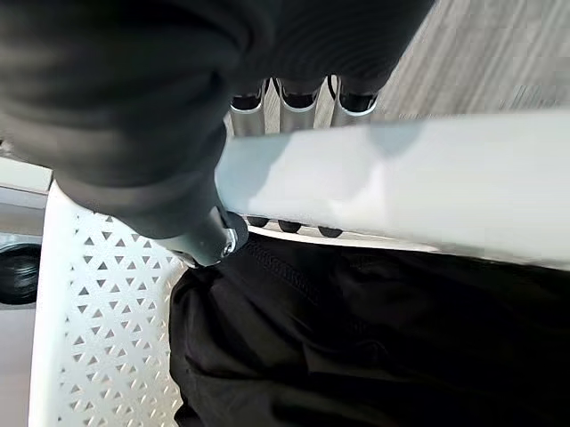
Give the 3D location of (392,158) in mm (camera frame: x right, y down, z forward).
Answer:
(29, -17, 69)

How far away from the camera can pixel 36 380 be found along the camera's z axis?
0.151 m

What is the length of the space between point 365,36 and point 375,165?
0.028 meters

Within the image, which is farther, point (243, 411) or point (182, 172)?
point (243, 411)

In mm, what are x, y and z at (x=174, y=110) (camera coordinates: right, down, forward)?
(-18, -21, 51)

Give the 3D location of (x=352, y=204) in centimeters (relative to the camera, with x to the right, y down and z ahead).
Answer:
(2.2, -0.6, 7.8)

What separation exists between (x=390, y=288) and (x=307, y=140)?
0.115 m

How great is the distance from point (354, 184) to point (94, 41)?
6.1 cm

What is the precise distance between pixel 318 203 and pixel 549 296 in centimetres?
14.1

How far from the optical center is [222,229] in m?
0.096

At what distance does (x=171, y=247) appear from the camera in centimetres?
9.0

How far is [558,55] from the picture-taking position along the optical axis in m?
0.516

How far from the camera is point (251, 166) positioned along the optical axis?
91 mm

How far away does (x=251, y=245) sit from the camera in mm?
180

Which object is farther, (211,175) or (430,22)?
(430,22)

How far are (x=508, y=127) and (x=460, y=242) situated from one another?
0.090ft

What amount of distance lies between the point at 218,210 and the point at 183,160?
0.108 ft

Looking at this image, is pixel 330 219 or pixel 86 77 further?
pixel 330 219

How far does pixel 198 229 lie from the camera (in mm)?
86

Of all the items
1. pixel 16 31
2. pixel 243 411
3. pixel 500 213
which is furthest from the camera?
pixel 243 411

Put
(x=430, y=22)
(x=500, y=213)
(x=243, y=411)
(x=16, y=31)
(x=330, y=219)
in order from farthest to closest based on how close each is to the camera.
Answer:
(x=430, y=22) > (x=243, y=411) > (x=330, y=219) > (x=500, y=213) > (x=16, y=31)

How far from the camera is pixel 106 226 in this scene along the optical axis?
0.545ft

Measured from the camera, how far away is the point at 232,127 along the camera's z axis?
0.118 meters
